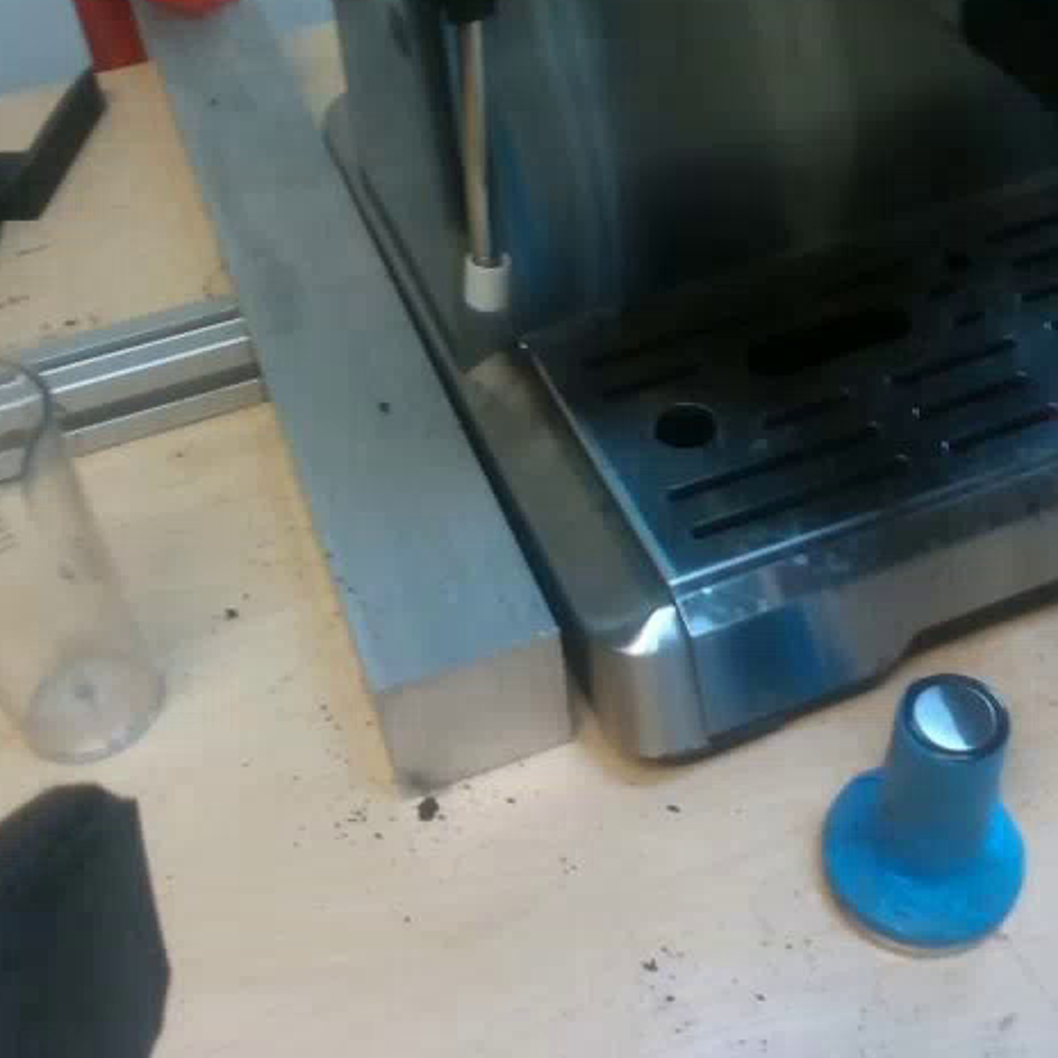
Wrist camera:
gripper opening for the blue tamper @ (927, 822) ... 0.045 m
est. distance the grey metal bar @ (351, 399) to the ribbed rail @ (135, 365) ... 0.101 m
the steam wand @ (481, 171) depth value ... 0.380 m
